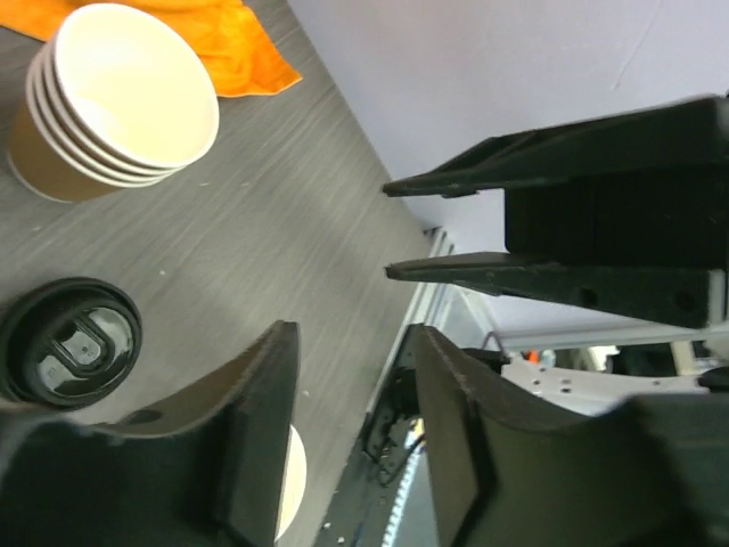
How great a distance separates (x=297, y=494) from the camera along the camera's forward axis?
327mm

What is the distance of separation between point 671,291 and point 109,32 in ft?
0.911

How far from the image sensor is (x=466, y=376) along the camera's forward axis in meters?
0.095

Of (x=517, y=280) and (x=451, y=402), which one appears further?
(x=517, y=280)

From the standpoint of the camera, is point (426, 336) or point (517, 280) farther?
point (517, 280)

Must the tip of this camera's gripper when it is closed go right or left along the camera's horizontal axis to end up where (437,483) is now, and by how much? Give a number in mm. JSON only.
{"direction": "right", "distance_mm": 21}

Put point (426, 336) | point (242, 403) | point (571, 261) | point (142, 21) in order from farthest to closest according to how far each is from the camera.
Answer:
point (142, 21) → point (571, 261) → point (426, 336) → point (242, 403)

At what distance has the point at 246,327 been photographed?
423 millimetres

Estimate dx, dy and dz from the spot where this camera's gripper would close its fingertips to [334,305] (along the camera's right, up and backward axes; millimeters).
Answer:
(-33, -17, -378)

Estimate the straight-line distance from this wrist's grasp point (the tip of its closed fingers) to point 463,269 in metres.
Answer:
0.060

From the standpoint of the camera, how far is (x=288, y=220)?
49.1 cm

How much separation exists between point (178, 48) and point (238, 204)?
0.192 meters

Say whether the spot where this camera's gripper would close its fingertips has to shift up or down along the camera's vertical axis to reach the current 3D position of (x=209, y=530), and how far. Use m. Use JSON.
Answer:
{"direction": "down", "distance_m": 0.022}

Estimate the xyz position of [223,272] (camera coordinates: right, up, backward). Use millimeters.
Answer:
(-131, 3, -413)

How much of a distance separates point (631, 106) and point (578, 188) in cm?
45.9

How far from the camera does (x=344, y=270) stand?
554mm

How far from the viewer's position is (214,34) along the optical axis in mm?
421

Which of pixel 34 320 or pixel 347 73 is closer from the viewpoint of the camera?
pixel 34 320

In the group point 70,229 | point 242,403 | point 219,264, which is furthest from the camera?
point 219,264

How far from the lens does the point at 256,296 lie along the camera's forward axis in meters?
0.439

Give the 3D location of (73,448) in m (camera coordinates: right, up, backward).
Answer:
(-0.026, -0.015, -0.039)

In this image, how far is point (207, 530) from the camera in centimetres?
7.0

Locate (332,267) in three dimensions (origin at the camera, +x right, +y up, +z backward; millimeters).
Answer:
(-40, 10, -535)

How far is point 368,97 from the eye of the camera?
2.097 feet

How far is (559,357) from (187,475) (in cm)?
83.5

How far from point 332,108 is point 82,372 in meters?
0.436

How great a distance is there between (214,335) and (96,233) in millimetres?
126
